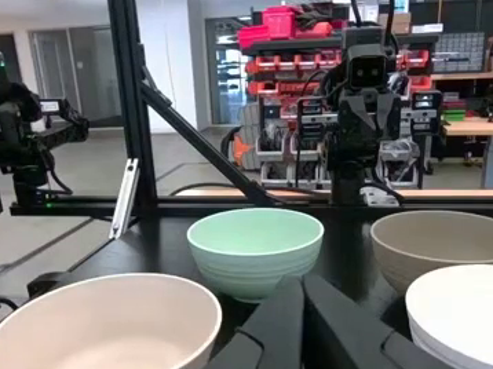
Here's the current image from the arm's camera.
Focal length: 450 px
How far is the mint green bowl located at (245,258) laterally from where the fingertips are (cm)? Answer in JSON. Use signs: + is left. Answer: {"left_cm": 2.0}
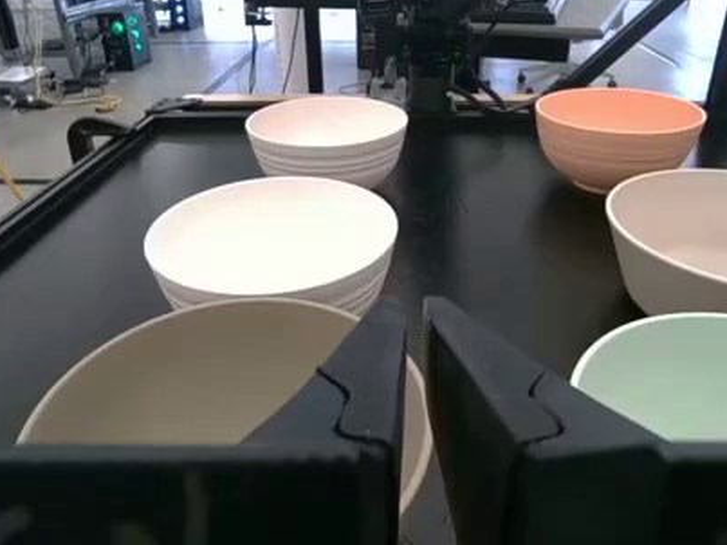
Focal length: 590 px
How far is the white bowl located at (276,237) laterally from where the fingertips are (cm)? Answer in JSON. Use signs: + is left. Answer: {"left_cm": 7.0}
